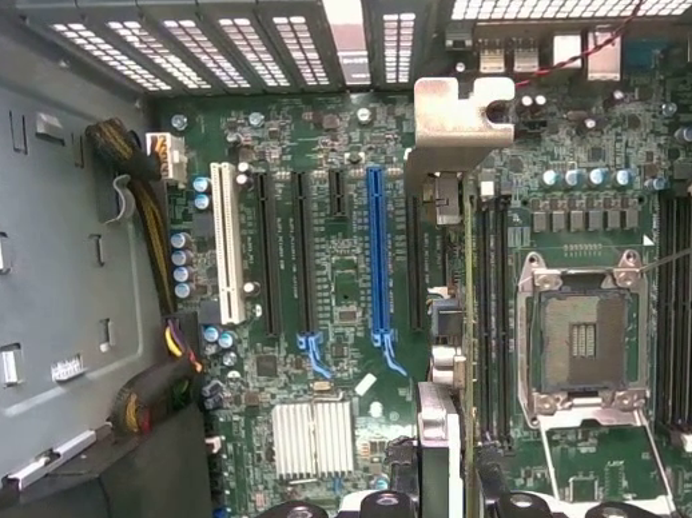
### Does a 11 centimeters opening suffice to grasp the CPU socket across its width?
yes

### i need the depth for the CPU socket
about 29.9 centimeters

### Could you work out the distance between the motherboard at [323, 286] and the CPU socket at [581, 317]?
about 14.6 centimeters

